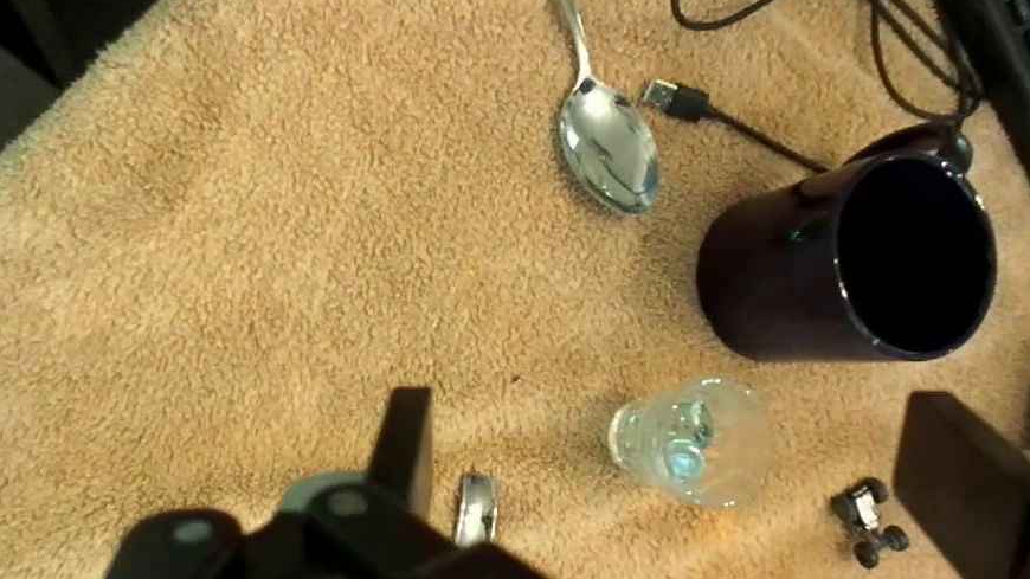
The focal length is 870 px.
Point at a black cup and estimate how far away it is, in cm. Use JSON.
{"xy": [873, 287], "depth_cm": 40.4}
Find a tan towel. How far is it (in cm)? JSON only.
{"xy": [278, 231], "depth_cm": 34.9}
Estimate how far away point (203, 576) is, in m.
0.099
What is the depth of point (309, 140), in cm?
35.4
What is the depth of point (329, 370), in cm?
35.3
